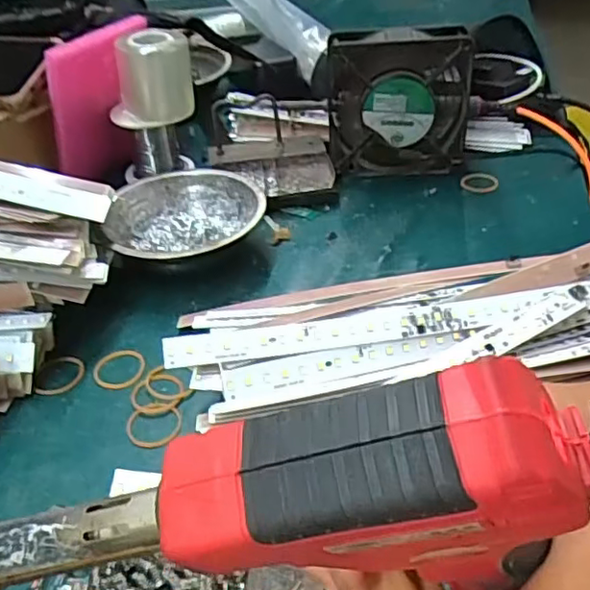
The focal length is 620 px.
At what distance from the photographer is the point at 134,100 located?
54.2 cm

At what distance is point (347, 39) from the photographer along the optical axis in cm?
51.0

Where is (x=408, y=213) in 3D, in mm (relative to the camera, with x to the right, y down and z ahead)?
(96, -68, 517)

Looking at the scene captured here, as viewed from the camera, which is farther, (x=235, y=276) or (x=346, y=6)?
(x=346, y=6)

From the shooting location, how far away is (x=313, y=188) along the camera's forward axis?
0.546 meters

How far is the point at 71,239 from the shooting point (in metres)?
0.412

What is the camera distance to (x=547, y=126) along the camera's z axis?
1.984ft

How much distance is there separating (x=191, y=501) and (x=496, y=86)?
0.616m

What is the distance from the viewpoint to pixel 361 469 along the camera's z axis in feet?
0.390

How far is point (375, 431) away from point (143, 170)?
1.705 ft

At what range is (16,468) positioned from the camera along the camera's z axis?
1.089 ft

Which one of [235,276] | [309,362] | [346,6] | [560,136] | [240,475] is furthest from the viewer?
[346,6]

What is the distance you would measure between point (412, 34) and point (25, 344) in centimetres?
38.5

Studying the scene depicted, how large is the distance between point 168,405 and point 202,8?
762 millimetres

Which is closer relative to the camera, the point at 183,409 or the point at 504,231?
the point at 183,409

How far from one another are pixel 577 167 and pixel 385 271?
23.2cm

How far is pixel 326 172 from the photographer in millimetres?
564

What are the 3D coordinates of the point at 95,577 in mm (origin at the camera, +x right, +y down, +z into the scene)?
(-89, 126, 274)

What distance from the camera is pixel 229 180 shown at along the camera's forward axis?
1.699 ft

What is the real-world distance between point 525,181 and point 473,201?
5.1 cm

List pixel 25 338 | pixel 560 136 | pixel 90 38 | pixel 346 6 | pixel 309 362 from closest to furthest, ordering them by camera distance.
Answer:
pixel 309 362
pixel 25 338
pixel 90 38
pixel 560 136
pixel 346 6

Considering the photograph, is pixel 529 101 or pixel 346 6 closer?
pixel 529 101

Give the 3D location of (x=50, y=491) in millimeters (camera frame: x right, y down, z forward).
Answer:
(-126, 102, 318)
